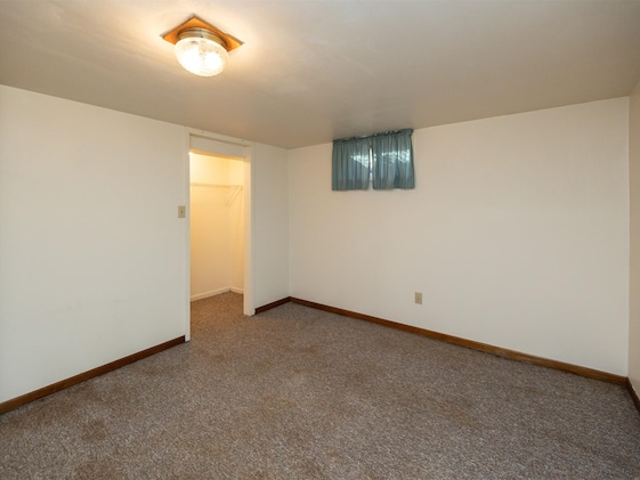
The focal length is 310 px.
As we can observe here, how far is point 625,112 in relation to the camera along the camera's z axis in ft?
7.91

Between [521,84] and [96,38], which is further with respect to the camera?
[521,84]

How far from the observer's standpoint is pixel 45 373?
7.05ft

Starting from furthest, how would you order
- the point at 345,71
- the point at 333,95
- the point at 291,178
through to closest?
the point at 291,178 → the point at 333,95 → the point at 345,71

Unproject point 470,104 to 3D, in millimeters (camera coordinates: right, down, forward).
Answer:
(1175, -1069, 2535)

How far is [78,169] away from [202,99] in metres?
1.08

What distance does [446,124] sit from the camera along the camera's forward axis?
313cm

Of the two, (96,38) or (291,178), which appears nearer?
(96,38)

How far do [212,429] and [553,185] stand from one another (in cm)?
312

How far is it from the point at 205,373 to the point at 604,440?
263 cm

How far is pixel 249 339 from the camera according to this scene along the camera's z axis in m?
3.19

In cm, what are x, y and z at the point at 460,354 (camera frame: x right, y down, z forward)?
(129, 106, 298)

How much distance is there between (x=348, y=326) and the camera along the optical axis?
3.62 metres

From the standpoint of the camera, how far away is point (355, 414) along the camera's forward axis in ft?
6.77

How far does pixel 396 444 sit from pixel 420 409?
394mm

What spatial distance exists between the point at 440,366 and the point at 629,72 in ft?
7.79

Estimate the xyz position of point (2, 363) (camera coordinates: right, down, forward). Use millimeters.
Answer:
(-2090, 810, 1960)

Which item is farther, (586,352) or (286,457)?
(586,352)

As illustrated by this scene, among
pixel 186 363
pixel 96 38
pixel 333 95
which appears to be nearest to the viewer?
pixel 96 38

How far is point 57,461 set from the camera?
5.25 feet

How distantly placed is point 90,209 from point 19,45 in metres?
1.18

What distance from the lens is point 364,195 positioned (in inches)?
147

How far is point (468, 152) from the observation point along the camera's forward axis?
10.00 ft
